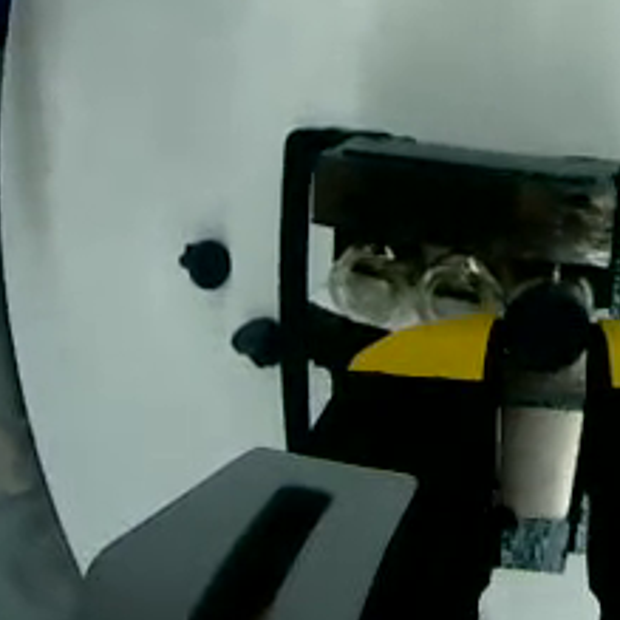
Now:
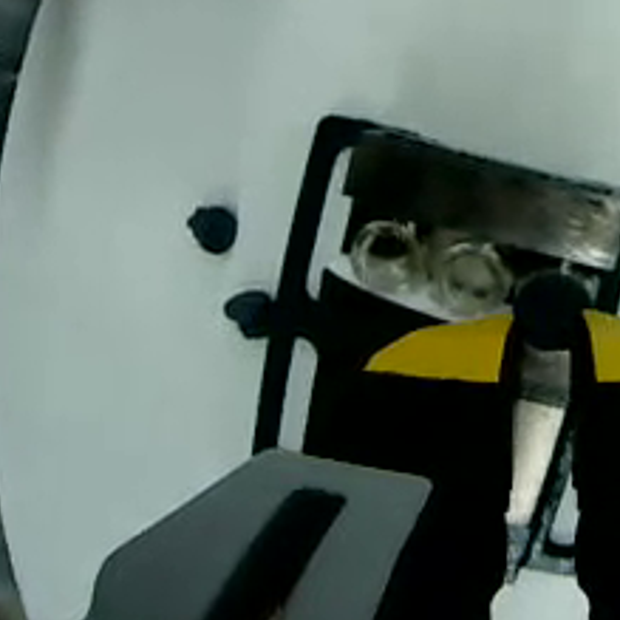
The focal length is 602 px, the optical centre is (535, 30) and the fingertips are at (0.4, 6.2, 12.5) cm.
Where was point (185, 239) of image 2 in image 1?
[181, 278]
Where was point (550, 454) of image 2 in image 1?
[573, 465]
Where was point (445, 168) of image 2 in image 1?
[420, 180]
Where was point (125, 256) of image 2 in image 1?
[130, 300]
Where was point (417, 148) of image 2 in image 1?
[386, 163]
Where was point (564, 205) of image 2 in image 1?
[547, 204]
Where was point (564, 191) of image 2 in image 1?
[546, 189]
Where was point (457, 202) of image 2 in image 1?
[437, 214]
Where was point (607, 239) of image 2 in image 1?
[597, 236]
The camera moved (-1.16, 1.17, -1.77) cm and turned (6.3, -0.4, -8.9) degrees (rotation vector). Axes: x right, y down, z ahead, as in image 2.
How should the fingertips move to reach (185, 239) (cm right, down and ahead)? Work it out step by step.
Match in image 1: (181, 278)
Lens distortion: noticeable, but triangulation still works here
With the camera's turn undone = (181, 278) rotated by (-6.3, 0.4, 8.9) degrees = (129, 296)
Parallax in y = 296 - 239 = 57 px
Pixels from centre = 296 - 30 = 266 px
Depth = (focal length * move down - pixels from centre * move ahead) / parallax = (602 * 1.17 - 266 * (-1.77)) / 57 = (704.34 - (-470.82)) / 57 = 1175.16 / 57 = 20.6 cm
Right of the camera ~ -14.4 cm
Down from the camera ~ 8.6 cm
From the fingertips = (right, down, depth) - fingertips = (-14.4, 8.6, 20.6) - (0.4, 6.2, 12.5) = (-14.8, 2.4, 8.1) cm
Would the fingertips close on that exact spot? no
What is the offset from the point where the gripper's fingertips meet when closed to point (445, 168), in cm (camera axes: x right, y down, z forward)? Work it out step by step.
Match in image 1: (420, 180)
Lens distortion: small
With the camera's turn undone = (420, 180) rotated by (-6.3, 0.4, 8.9) degrees = (393, 232)
Parallax in y = 232 - 168 = 64 px
Pixels from centre = 232 - 30 = 202 px
Depth = (focal length * move down - pixels from centre * move ahead) / parallax = (602 * 1.17 - 202 * (-1.77)) / 64 = (704.34 - (-357.54)) / 64 = 1061.88 / 64 = 16.6 cm
Right of the camera = (x - centre x) * depth / focal length = (445 - 535) * 16.6 / 602 = -2.5 cm
Down from the camera = (y - centre y) * depth / focal length = (168 - 30) * 16.6 / 602 = 3.8 cm
From the fingertips = (right, down, depth) - fingertips = (-2.5, 3.8, 16.6) - (0.4, 6.2, 12.5) = (-2.9, -2.4, 4.1) cm
Would the fingertips close on that exact spot? no
